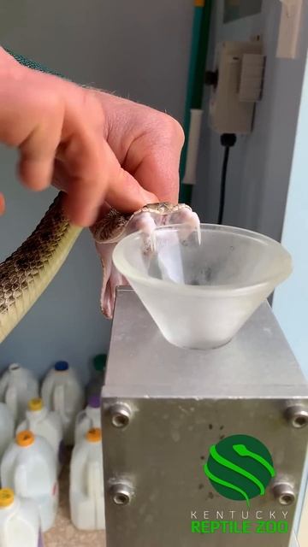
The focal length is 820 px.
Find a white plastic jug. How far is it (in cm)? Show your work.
Pixel: (87, 483)
Edges: (86, 529), (91, 429)
Size in the image = √((91 - 86)² + (529 - 429)²) = 100 px
True size ≈ 21.9 cm
Distance = focal length × true size / size in the image = 820 × 21.9 / 100 = 179.6 cm
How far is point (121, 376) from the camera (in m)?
0.78
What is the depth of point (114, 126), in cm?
114.1
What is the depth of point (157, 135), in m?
1.16
